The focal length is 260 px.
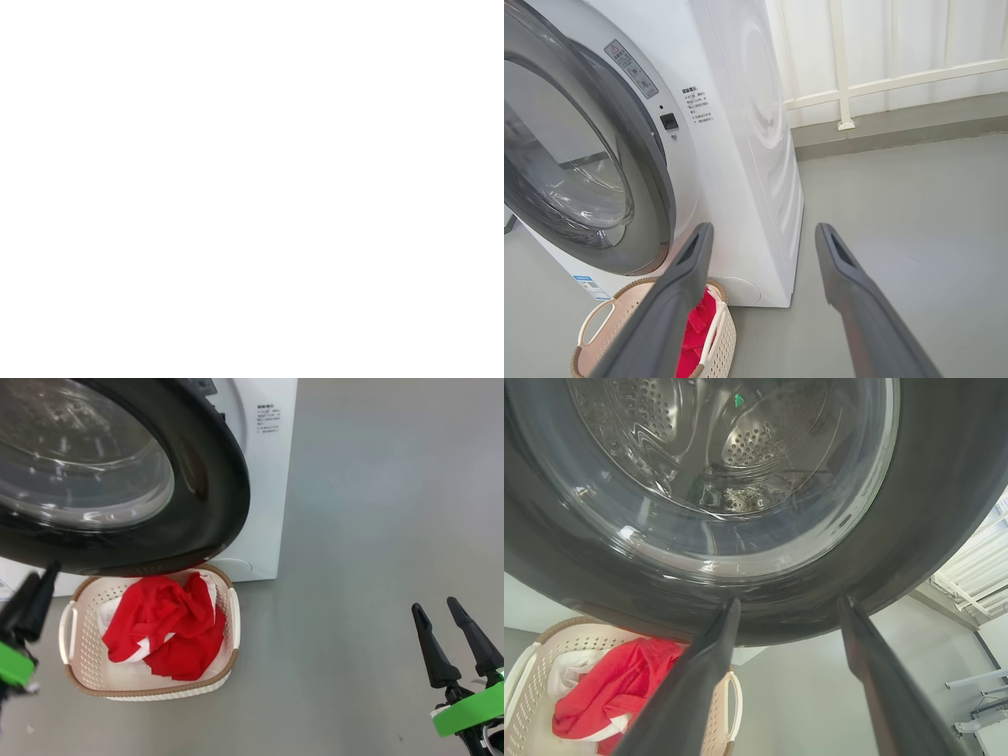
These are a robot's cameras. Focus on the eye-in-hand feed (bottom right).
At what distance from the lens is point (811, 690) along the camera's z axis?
2.602 ft

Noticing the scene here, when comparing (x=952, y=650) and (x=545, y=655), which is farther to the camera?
(x=952, y=650)

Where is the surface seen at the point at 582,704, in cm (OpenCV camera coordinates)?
(-25.0, 19.9, 38.3)

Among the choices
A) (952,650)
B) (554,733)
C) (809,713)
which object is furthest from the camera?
(952,650)

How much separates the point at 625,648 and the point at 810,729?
56.3cm

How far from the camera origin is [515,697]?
1.112 ft

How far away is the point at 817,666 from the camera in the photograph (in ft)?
2.886

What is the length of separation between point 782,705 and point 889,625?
2.988ft

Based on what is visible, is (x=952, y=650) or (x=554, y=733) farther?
(x=952, y=650)

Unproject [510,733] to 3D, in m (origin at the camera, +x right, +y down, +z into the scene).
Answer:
(-0.306, 0.207, 0.328)

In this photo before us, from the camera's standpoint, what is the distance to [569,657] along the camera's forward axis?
44.0cm

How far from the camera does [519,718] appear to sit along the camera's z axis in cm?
34.6

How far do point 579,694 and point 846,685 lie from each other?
824 mm

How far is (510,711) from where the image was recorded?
328 mm

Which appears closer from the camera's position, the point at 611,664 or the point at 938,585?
the point at 611,664

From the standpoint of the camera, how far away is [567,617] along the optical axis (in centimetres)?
43.4

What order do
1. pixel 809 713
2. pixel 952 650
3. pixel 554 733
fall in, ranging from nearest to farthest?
pixel 554 733
pixel 809 713
pixel 952 650

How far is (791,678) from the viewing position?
78.2 cm

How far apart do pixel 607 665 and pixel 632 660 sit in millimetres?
36

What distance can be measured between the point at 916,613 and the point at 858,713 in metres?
1.108

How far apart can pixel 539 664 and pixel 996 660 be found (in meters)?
2.713

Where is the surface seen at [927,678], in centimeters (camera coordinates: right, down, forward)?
(88.2, 57.6, 117.4)

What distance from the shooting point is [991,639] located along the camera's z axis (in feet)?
5.973
